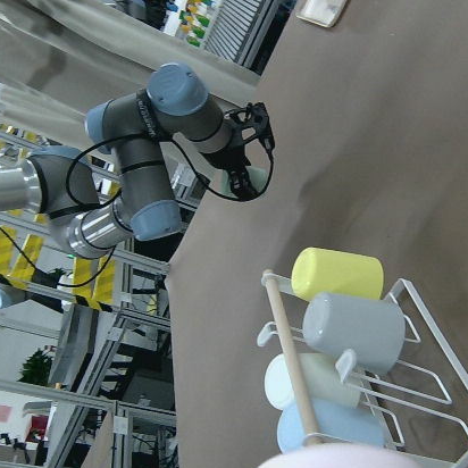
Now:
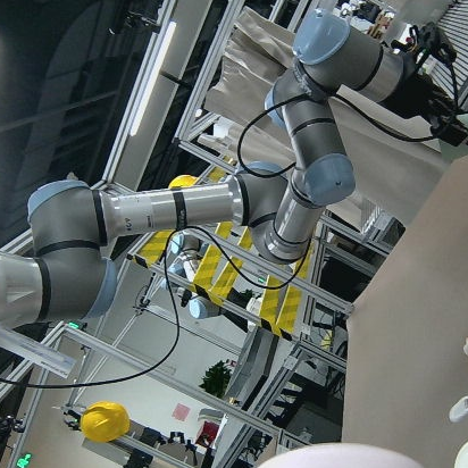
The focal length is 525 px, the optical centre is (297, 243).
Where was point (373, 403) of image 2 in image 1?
[199, 352]
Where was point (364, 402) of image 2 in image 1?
[191, 353]
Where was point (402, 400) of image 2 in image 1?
[225, 342]
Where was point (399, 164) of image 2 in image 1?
hidden
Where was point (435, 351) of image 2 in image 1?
[248, 292]
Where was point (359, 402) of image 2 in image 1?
[187, 355]
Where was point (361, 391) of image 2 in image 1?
[187, 344]
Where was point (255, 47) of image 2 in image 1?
out of view
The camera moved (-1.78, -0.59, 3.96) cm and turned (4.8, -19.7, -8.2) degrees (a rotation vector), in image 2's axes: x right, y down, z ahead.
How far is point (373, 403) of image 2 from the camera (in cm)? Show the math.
Same point in image 1: (199, 352)
Lens distortion: small
Corrected for the turn = (199, 352) rotated by (-4.8, 19.7, 8.2) degrees = (363, 395)
Parallax in x = 363 - 373 = -10 px
Pixels from centre = 363 - 297 = 66 px
Depth = (focal length * move right - pixels from centre * move ahead) / parallax = (525 * (-1.78) - 66 * 3.96) / (-10) = (-934.5 - 261.36) / (-10) = -1195.86 / (-10) = 119.6 cm
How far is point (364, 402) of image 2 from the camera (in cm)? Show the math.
Same point in image 1: (191, 353)
Lens distortion: small
Corrected for the turn = (191, 353) rotated by (-4.8, 19.7, 8.2) degrees = (355, 395)
Parallax in x = 355 - 364 = -9 px, too small to triangulate
Estimated depth: about 126.3 cm
